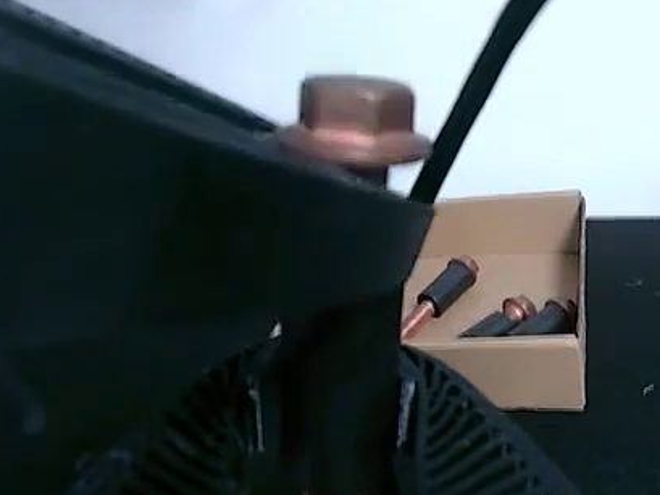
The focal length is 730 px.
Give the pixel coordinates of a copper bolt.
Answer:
(354, 120)

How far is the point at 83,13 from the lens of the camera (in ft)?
1.805

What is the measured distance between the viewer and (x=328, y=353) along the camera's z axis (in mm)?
107

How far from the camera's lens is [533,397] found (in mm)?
342

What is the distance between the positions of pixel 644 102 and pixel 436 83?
0.130 m

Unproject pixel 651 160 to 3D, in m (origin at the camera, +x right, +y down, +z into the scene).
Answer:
(0.204, -0.055, 0.462)

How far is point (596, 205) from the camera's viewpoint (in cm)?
49.0

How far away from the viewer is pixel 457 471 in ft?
0.311

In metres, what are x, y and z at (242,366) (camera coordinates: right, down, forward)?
(-0.014, 0.019, 0.116)

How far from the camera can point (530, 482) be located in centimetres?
9.2

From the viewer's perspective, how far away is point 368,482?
11.4cm

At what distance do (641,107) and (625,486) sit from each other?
9.63 inches

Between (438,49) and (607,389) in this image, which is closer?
(607,389)

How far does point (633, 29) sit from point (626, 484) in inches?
10.34

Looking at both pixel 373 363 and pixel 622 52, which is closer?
pixel 373 363

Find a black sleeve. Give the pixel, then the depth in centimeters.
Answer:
(333, 402), 10.9 centimeters

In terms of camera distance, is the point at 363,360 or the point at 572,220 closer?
the point at 363,360

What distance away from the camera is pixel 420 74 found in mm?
487

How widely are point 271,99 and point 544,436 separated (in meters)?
0.312
